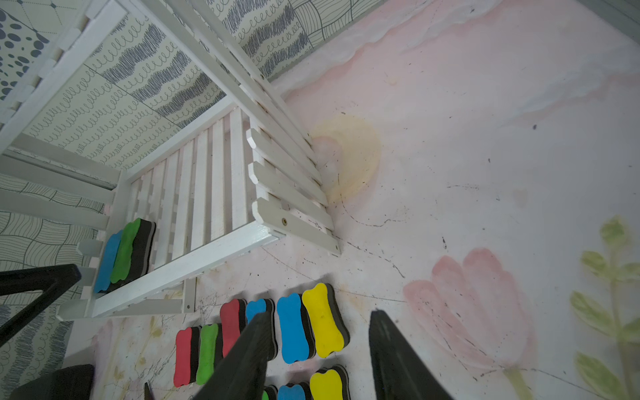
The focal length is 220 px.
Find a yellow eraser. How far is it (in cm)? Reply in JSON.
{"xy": [318, 297], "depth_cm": 27.8}
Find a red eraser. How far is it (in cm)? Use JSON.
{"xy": [232, 310], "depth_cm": 33.4}
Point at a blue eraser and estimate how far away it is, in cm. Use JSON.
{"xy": [103, 281], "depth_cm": 27.4}
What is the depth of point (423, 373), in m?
0.063
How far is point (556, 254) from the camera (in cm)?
20.9
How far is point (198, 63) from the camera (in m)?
0.172
